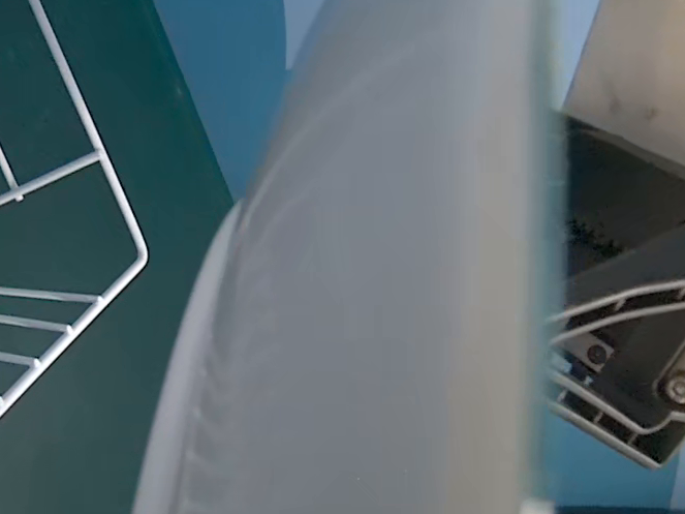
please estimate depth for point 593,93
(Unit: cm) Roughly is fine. 25
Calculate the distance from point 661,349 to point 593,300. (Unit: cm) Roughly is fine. 2
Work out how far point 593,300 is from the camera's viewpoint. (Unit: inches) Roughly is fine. 9
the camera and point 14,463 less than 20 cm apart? No.
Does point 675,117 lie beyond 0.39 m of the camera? No.
